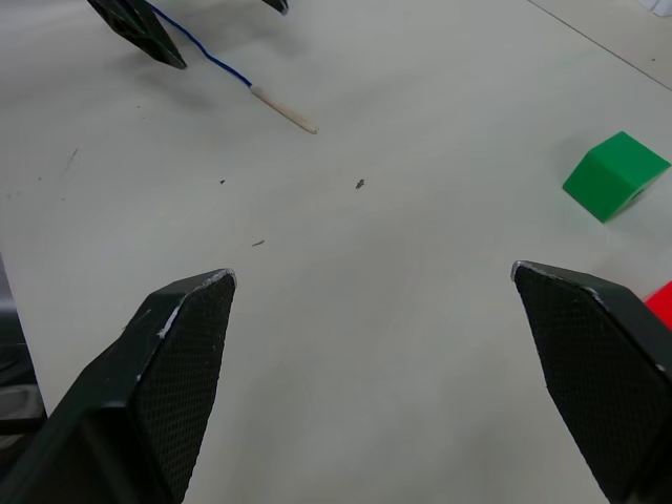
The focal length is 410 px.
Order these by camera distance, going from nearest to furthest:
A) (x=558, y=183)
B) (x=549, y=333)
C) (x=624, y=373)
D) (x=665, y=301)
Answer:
(x=624, y=373)
(x=549, y=333)
(x=665, y=301)
(x=558, y=183)

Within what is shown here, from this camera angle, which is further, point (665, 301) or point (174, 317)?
point (665, 301)

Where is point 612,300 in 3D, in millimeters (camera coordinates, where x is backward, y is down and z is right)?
(-70, 9, 48)

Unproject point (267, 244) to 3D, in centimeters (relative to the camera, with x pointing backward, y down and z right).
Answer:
(-19.1, -0.2, -3.2)

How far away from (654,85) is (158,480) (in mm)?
364

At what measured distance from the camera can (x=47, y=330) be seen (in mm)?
166

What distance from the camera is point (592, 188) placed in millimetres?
205

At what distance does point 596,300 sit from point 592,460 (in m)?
0.029

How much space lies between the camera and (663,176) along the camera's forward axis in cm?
22.9

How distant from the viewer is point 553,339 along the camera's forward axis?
8.4 cm

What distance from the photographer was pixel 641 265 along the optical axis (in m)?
0.196

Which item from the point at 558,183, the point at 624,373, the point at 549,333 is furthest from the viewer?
the point at 558,183

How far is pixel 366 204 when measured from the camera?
20.8cm

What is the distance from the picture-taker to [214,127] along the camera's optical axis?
0.762 feet

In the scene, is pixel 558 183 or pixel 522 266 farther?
pixel 558 183

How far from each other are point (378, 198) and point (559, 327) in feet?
0.447

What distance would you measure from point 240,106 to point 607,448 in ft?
0.770

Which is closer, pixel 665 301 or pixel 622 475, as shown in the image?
pixel 622 475

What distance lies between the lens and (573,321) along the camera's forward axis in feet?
0.250

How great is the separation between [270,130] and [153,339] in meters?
0.188

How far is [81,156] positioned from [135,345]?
198 mm

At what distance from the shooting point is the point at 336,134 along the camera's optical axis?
23.4 centimetres

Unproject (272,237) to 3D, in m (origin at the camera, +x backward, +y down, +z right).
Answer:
(-0.193, -0.005, -0.030)
